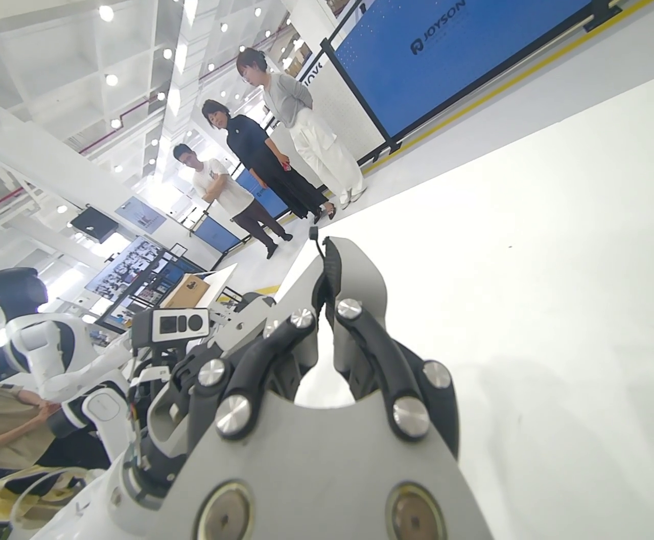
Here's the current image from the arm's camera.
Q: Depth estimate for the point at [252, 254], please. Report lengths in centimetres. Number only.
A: 362.3
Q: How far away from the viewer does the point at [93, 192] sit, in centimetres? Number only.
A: 373.3
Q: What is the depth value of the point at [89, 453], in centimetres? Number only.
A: 130.9
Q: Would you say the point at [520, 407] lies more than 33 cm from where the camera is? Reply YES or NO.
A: NO
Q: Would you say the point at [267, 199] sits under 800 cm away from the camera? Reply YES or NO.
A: YES
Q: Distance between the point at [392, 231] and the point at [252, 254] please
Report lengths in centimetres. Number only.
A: 344.5
